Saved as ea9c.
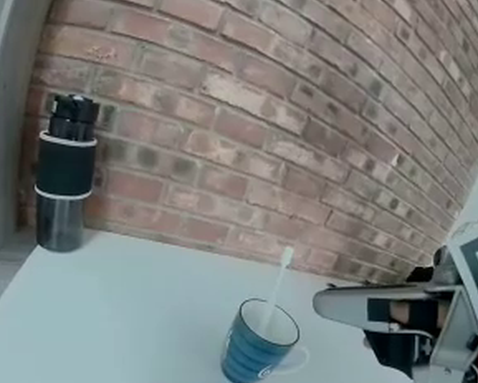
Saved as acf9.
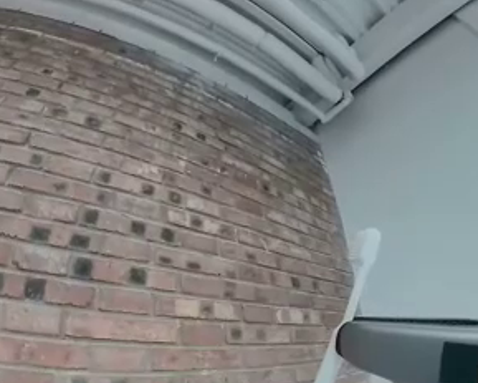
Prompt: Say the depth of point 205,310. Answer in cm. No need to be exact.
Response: around 53 cm

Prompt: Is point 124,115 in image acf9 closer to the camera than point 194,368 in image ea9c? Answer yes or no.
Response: no

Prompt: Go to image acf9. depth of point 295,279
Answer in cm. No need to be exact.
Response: around 78 cm

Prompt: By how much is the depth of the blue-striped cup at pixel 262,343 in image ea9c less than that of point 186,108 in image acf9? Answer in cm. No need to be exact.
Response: 71 cm

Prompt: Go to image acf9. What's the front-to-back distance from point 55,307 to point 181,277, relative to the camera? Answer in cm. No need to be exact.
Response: around 19 cm

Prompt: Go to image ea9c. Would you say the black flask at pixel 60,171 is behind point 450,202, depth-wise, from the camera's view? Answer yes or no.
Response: no

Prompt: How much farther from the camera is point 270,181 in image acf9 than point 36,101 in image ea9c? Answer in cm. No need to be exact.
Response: 60 cm

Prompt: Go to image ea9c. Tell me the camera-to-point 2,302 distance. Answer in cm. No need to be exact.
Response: around 22 cm

